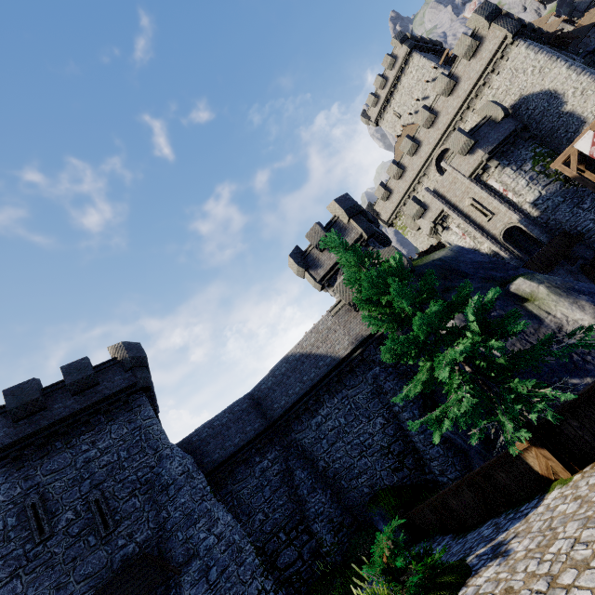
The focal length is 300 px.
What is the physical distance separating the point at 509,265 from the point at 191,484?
2129 cm

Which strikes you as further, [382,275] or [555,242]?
[555,242]

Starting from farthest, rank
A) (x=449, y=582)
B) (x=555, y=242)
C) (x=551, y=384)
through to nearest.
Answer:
(x=555, y=242)
(x=551, y=384)
(x=449, y=582)

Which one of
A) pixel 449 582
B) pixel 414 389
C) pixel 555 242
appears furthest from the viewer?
pixel 555 242

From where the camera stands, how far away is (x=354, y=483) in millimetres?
17219

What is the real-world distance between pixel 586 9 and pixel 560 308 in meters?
80.0

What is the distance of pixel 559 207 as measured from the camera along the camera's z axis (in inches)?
902

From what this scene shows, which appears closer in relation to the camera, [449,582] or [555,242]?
[449,582]

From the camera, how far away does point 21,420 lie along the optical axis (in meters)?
15.3

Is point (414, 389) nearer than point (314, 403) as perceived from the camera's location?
Yes

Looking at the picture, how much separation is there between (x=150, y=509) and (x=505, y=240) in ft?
107

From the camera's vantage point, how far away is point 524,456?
326 inches

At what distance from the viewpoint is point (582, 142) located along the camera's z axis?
64.1 feet

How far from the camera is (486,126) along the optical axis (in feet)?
82.5

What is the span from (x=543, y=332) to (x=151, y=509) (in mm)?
20014

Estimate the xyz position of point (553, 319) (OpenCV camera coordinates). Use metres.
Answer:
(10.75, 0.92, 12.48)

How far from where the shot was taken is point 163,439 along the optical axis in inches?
669

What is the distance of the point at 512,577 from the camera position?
16.8 ft

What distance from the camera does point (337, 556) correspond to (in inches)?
624

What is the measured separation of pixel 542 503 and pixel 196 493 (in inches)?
588

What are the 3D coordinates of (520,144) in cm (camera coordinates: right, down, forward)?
(1834, -1259, 2450)

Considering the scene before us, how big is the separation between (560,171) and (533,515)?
26704 millimetres

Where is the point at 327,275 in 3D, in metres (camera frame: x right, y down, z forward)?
(2.25, -1.63, 22.17)
